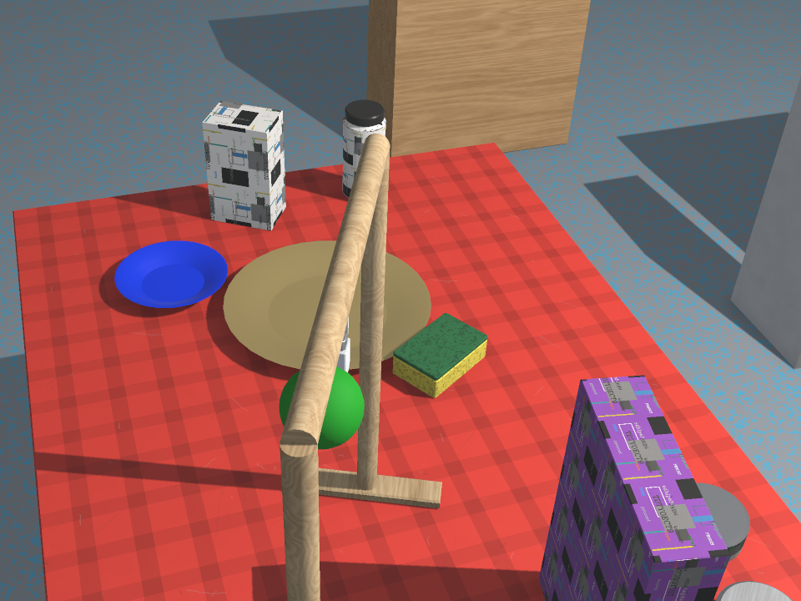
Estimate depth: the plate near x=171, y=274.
136 cm
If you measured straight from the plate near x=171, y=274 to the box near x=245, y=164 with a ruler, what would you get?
18 cm
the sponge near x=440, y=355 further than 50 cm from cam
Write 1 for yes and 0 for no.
1
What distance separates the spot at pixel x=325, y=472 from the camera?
109 cm
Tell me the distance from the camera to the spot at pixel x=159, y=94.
334 cm
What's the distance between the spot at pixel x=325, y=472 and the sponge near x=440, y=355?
21 cm
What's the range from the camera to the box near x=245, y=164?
140 cm
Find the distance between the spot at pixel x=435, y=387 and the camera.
119 cm
